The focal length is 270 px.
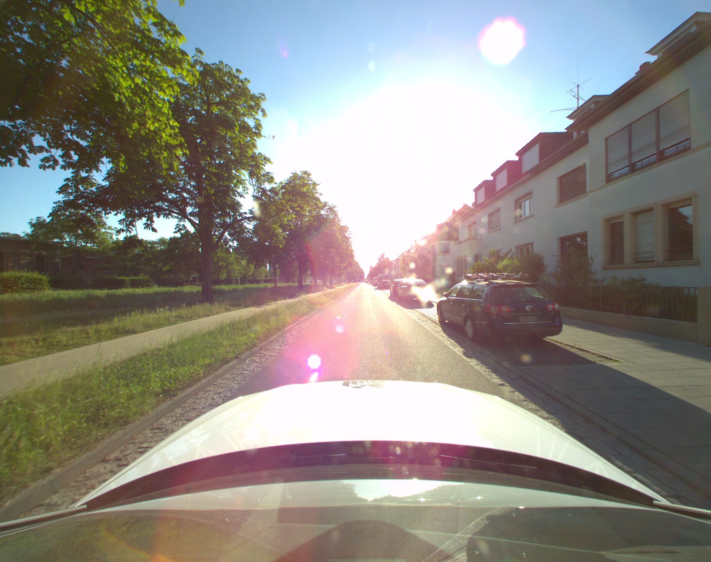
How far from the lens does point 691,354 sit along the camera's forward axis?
15.7ft

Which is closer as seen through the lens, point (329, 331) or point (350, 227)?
point (329, 331)

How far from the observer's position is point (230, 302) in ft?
43.9

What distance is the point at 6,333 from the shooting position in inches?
242

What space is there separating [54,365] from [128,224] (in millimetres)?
8936

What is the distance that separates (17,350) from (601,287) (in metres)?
14.9

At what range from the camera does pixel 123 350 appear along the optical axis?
5785 mm

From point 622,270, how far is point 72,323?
17687mm

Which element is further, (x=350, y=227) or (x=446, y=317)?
(x=350, y=227)

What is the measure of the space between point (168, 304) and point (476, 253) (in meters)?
22.2

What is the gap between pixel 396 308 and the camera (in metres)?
14.3

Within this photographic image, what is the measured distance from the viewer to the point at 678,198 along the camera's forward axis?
7.52 meters

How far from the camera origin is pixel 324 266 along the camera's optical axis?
164 feet

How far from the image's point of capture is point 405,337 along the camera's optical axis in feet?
23.2

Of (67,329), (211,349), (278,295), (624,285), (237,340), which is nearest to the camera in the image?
(211,349)

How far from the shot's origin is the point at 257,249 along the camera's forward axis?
950 inches

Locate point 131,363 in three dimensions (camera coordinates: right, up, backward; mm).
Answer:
(-4078, -1472, -4739)

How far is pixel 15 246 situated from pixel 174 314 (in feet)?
153

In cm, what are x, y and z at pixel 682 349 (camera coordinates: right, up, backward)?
(616, -133, -509)

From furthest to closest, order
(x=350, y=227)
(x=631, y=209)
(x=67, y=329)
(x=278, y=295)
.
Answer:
(x=350, y=227) → (x=278, y=295) → (x=631, y=209) → (x=67, y=329)

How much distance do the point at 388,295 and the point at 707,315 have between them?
21.8 meters

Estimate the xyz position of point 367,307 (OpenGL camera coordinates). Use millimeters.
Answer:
(415, -1540, -14904)

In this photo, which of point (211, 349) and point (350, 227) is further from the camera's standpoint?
point (350, 227)
